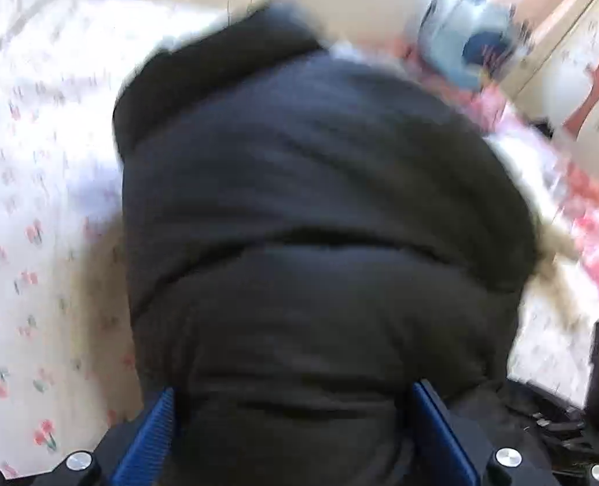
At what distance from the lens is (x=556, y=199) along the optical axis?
77.7 centimetres

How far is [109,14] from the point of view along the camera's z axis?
464 millimetres

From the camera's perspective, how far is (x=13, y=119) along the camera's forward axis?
0.240 metres

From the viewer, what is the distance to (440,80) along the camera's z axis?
1042 mm

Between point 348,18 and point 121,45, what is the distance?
0.772 metres

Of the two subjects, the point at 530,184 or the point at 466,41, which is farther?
the point at 466,41

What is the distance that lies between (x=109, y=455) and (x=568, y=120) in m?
1.728

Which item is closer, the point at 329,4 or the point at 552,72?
the point at 329,4

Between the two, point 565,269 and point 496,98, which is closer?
point 565,269

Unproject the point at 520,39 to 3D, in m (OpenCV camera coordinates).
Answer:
(0.826, -0.813, 1.008)

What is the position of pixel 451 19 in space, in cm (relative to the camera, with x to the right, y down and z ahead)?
(47.9, -73.7, 90.9)

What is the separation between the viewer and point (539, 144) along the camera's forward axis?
82.8 centimetres

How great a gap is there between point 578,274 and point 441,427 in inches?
28.86

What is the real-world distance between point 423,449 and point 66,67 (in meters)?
0.513

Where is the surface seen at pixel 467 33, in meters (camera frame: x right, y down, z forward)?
(0.558, -0.731, 0.961)

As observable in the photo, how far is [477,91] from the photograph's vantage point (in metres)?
1.025

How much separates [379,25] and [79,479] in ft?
4.145

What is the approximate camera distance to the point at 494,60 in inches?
41.59

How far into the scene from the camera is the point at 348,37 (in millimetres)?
1008

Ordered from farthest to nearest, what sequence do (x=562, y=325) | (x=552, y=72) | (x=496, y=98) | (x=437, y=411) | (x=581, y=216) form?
(x=552, y=72), (x=496, y=98), (x=581, y=216), (x=562, y=325), (x=437, y=411)

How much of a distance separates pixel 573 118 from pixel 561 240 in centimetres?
110.1

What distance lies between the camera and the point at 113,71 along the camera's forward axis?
14.96 inches

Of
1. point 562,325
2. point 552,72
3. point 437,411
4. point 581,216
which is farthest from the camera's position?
point 552,72
